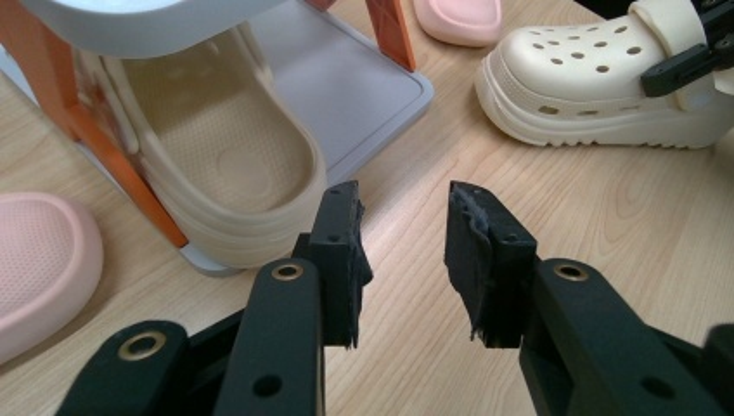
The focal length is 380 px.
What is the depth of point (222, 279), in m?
0.227
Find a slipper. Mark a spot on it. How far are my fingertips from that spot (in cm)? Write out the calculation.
Where the fingertips would meet: pixel (400, 214), depth ≈ 11.2 cm
Slipper: pixel (556, 80), depth ≈ 28.1 cm
Ahead = object depth − fingertip depth = 28.1 − 11.2 = 16.9 cm
Right of the fingertips ≈ 13.2 cm
Down from the fingertips ≈ -9.8 cm
Total distance = √(ahead² + right² + down²) = √(16.9² + 13.2² + (-9.8)²) = 23.6 cm
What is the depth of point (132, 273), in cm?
22.1
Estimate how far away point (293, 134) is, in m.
0.214
